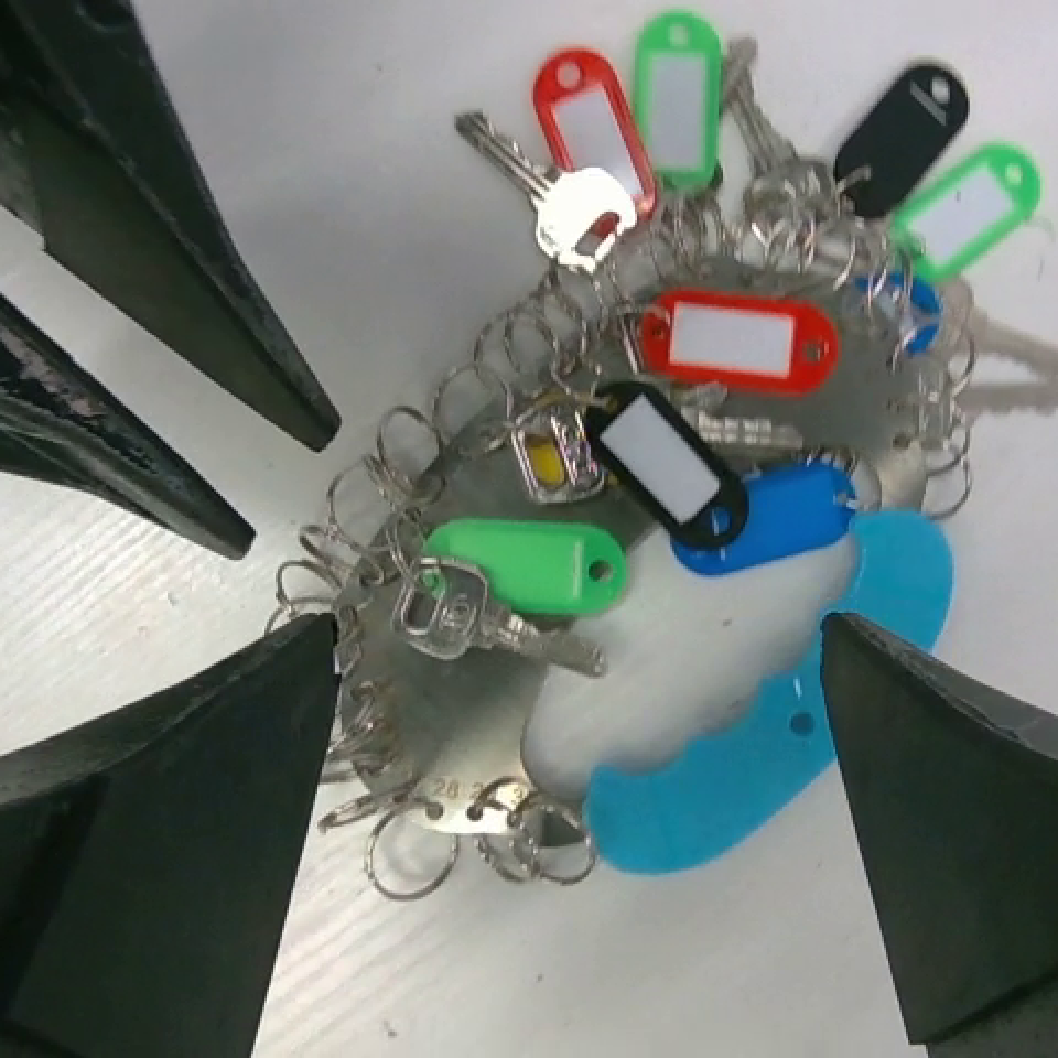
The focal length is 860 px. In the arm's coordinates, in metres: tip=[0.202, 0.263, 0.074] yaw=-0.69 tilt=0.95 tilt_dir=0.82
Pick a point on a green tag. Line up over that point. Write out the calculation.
Green tag: pixel (543, 567)
Going straight down, the gripper lands at: (562, 616)
Offset right in the image ≈ -0.005 m
Offset up in the image ≈ 0.012 m
Image right, in the arm's axes = (cos(yaw), sin(yaw)) = (cos(-0.69), sin(-0.69)) = (0.771, -0.637)
Image up, in the arm's axes = (-sin(yaw), cos(yaw)) = (0.637, 0.771)
Move = offset right × image right + offset up × image up = -0.005 × (0.771, -0.637) + 0.012 × (0.637, 0.771) = (0.004, 0.012) m
New position = tip + move = (0.202, 0.263) + (0.004, 0.012) = (0.206, 0.275) m
Distance to move = √(0.004² + 0.012²) = 0.013 m
Already lined up (within 0.02 m)? 0.013 < 0.02, so yes
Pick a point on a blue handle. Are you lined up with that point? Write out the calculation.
Blue handle: pixel (662, 821)
Going straight down, the gripper lands at: (562, 616)
Offset right in the image ≈ 0.024 m
Offset up in the image ≈ -0.050 m
Image right, in the arm's axes = (cos(yaw), sin(yaw)) = (cos(-0.69), sin(-0.69)) = (0.771, -0.637)
Image up, in the arm's axes = (-sin(yaw), cos(yaw)) = (0.637, 0.771)
Move = offset right × image right + offset up × image up = 0.024 × (0.771, -0.637) + (-0.050) × (0.637, 0.771) = (-0.013, -0.054) m
New position = tip + move = (0.202, 0.263) + (-0.013, -0.054) = (0.189, 0.209) m
Distance to move = √((-0.013)² + (-0.054)²) = 0.056 m
Lined up (within 0.02 m)? 0.056 ≥ 0.02, so no
